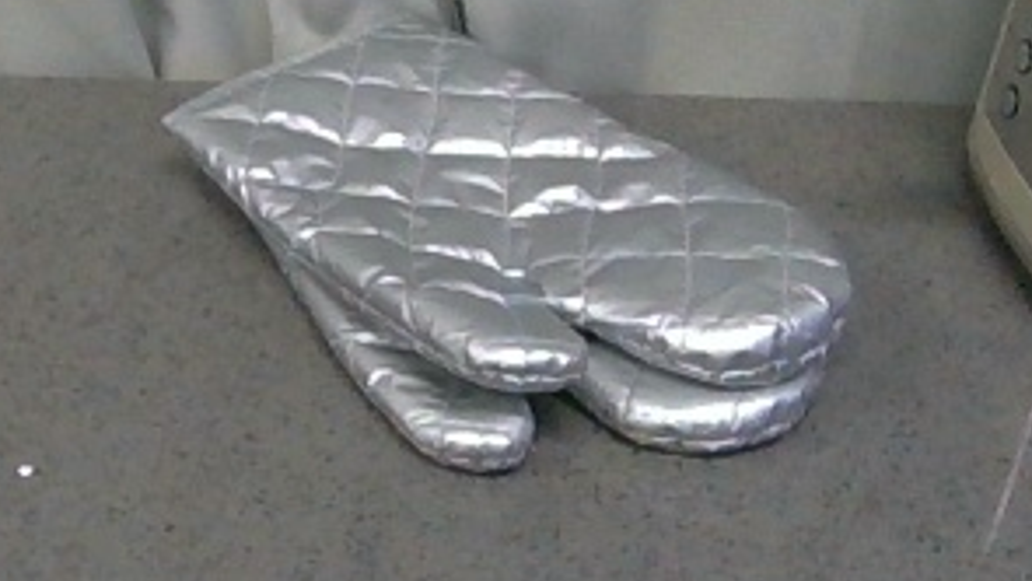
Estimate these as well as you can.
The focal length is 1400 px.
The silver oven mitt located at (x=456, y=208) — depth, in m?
That's 0.550 metres.
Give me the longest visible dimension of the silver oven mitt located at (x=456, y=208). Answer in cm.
Roughly 27.9 centimetres at its longest.
